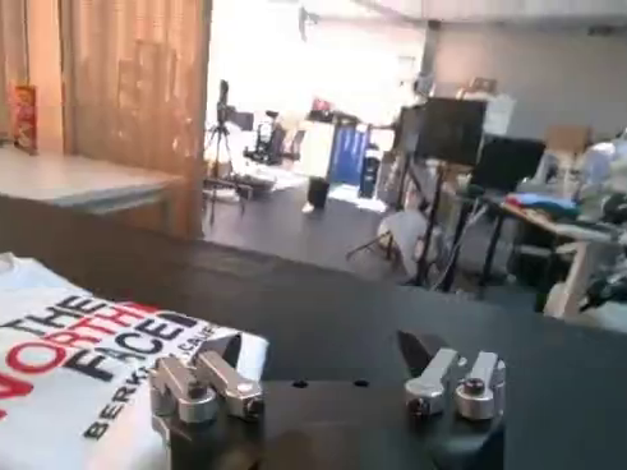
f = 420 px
* **pixel (590, 349) → pixel (261, 257) length (feet):** 1.5
* **camera-to-pixel (557, 128) distance (feet):** 20.2
* **distance camera to pixel (340, 266) (feet):** 10.9
* **pixel (261, 257) camera distance (feet):** 2.2
